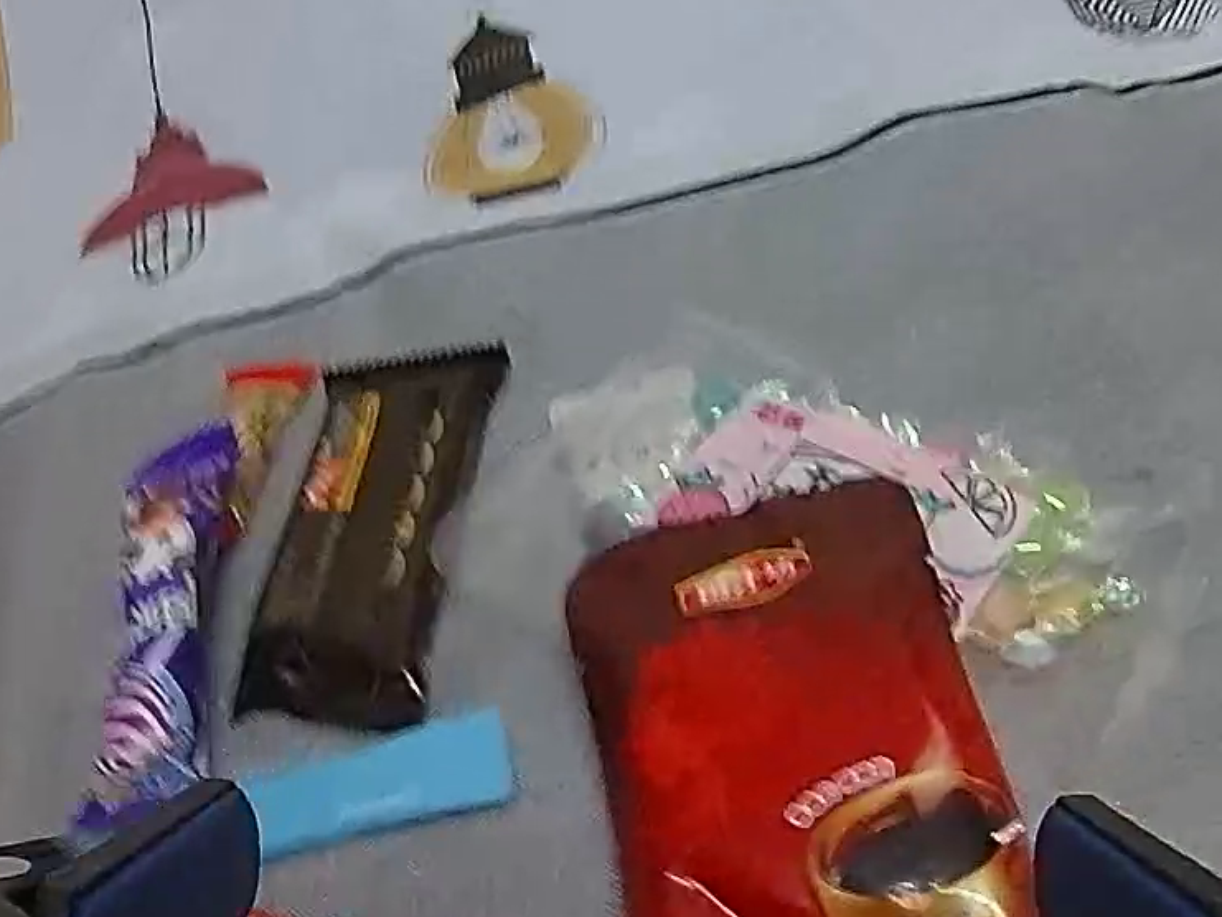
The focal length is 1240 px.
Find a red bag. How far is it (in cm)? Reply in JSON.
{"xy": [827, 865], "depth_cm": 21.5}
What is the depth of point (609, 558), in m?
0.270
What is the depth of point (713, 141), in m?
0.401
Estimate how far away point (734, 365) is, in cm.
33.0
